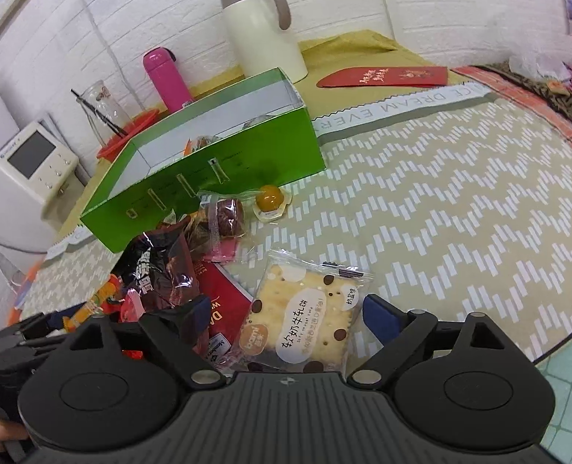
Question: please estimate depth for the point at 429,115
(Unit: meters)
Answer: Approximately 0.262 meters

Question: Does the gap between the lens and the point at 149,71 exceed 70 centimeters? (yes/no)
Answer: No

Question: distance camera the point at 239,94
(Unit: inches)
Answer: Approximately 14.7 inches

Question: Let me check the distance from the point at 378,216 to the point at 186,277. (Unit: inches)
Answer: Approximately 5.8 inches

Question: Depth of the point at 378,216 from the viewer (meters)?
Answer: Approximately 0.196 meters

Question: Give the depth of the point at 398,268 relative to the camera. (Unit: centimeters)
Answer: Approximately 16.3 centimeters

